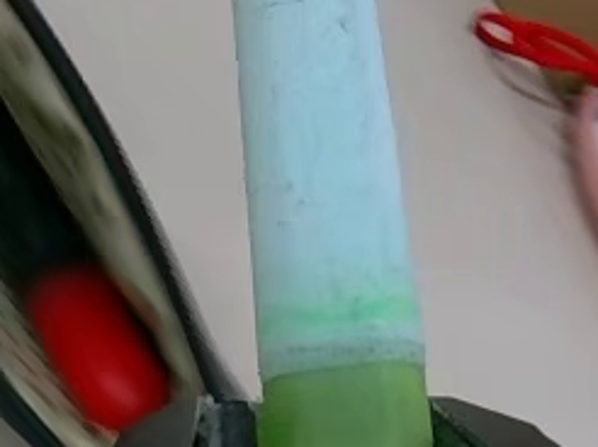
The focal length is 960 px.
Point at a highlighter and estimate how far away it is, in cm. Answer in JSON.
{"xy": [326, 307], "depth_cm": 9.2}
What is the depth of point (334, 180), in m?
0.096
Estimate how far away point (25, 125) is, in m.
0.193
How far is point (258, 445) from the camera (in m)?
0.090
